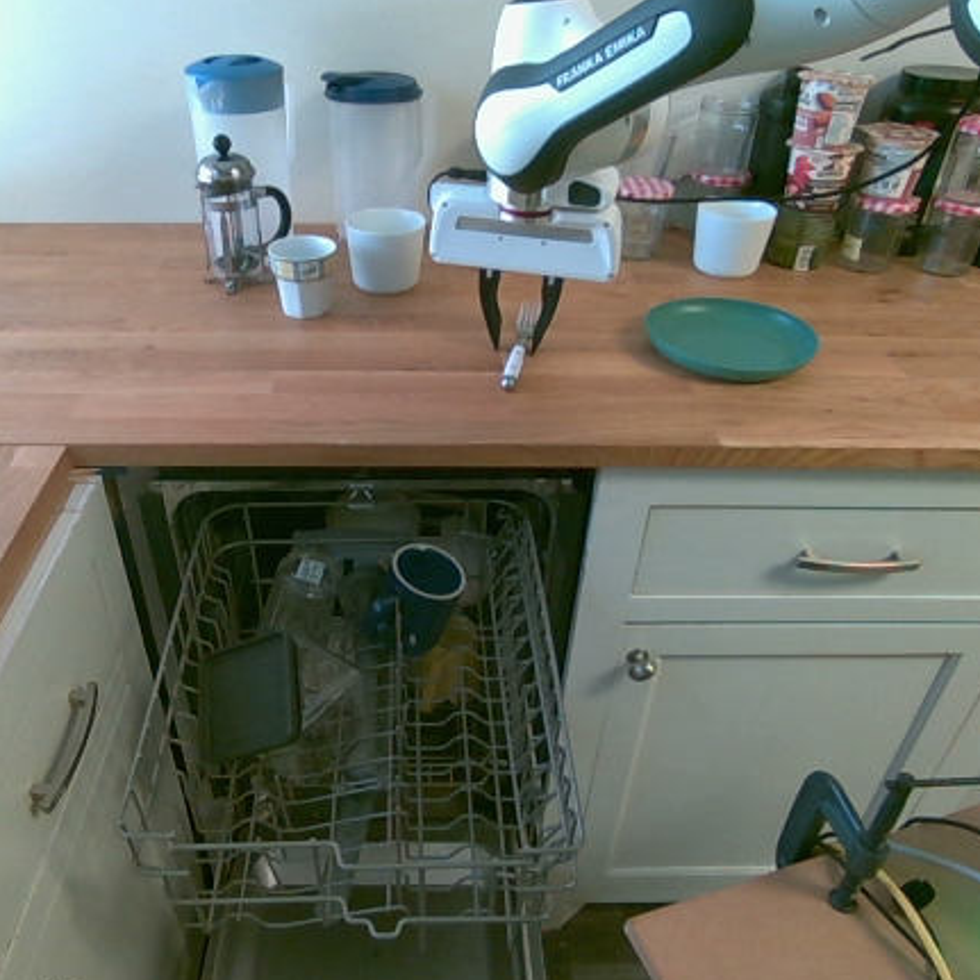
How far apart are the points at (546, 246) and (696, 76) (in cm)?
30.5
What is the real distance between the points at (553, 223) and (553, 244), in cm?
2.0
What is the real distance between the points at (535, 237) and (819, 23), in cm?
36.8
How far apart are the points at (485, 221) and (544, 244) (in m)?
0.065
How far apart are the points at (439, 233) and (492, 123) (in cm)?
21.9
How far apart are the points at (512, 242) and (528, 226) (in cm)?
2.3
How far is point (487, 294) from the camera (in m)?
0.980
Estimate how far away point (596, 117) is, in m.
0.670
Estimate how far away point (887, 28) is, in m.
0.569
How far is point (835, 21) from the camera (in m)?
0.568
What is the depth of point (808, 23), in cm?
57.4
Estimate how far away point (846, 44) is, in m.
0.587
